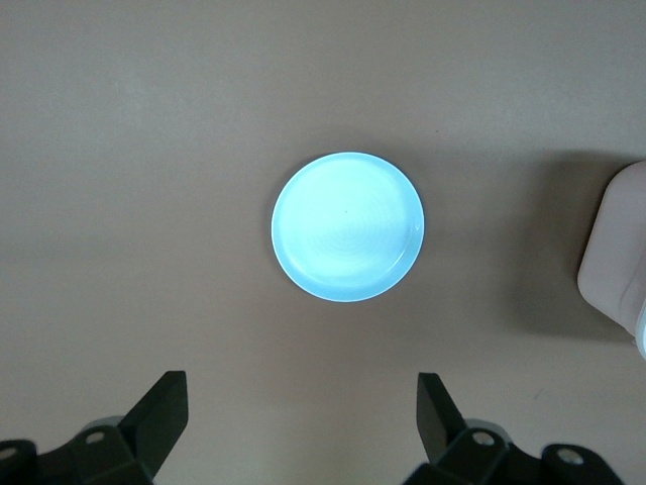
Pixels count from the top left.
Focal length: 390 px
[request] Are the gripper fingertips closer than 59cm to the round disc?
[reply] Yep.
